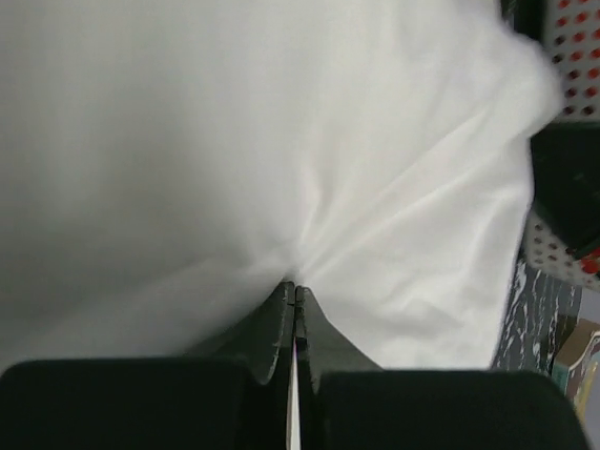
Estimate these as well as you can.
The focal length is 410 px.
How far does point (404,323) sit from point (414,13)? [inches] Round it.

about 5 in

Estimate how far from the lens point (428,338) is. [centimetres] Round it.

about 21 cm

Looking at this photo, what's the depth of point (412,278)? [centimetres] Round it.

about 19 cm

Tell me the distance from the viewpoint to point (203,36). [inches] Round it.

about 4 in

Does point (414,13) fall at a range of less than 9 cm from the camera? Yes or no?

no

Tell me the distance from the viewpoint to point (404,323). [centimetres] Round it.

about 19 cm

